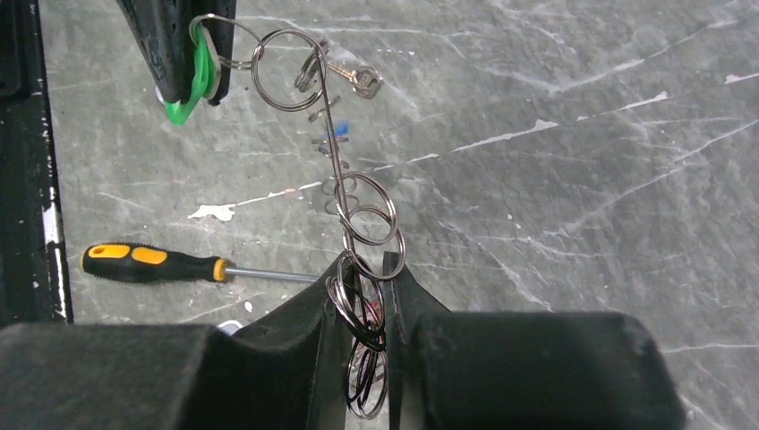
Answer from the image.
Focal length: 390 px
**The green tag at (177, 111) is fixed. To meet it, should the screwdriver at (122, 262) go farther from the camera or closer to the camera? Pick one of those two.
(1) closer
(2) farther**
(1)

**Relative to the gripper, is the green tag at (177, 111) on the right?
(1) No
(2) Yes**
(1)

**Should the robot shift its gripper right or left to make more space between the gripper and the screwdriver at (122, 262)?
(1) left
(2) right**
(2)

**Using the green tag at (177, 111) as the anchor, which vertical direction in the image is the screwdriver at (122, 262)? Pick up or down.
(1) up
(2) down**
(2)

